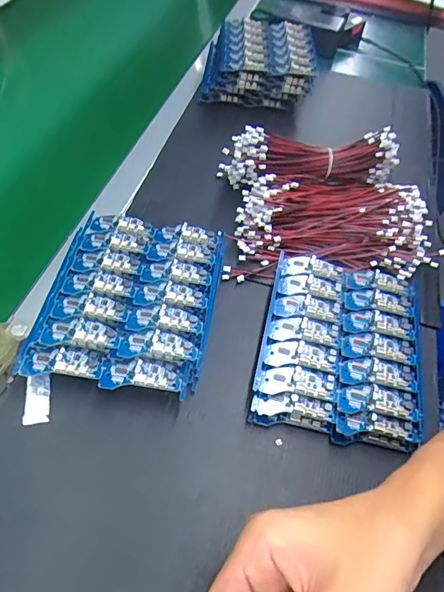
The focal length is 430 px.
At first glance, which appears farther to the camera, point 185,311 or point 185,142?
point 185,142

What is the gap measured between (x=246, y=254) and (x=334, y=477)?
0.232 m

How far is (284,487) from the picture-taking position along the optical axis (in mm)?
336

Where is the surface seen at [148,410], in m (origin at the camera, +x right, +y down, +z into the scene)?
(-0.062, 0.096, 0.361)

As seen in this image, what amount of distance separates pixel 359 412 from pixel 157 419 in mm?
166

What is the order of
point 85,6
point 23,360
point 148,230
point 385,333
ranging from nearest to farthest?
point 23,360 < point 385,333 < point 148,230 < point 85,6

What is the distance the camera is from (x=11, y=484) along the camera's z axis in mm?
317

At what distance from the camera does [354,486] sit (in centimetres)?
33.7

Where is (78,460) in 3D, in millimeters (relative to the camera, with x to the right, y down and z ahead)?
(-111, 127, 331)

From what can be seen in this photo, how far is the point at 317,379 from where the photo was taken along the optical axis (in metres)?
0.359

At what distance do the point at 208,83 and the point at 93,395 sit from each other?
1.521ft

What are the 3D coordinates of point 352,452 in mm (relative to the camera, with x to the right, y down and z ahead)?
(108, 129, 353)

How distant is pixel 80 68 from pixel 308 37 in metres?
0.663

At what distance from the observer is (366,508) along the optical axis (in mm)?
215

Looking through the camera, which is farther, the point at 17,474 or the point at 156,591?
the point at 17,474

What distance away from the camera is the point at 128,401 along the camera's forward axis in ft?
1.194

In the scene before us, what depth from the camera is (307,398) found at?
0.353m

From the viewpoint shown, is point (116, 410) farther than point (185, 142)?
No

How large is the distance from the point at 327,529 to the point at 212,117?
1.839 feet

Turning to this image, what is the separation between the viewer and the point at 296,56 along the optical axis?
58.3 cm

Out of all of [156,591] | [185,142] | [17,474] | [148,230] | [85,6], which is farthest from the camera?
[85,6]

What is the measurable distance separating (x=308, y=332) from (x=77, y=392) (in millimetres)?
208

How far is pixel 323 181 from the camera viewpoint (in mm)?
504
